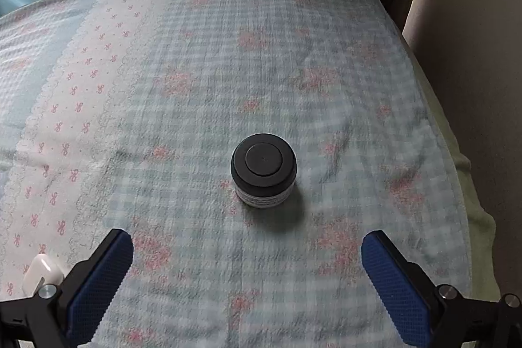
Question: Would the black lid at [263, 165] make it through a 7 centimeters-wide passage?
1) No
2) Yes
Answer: 2

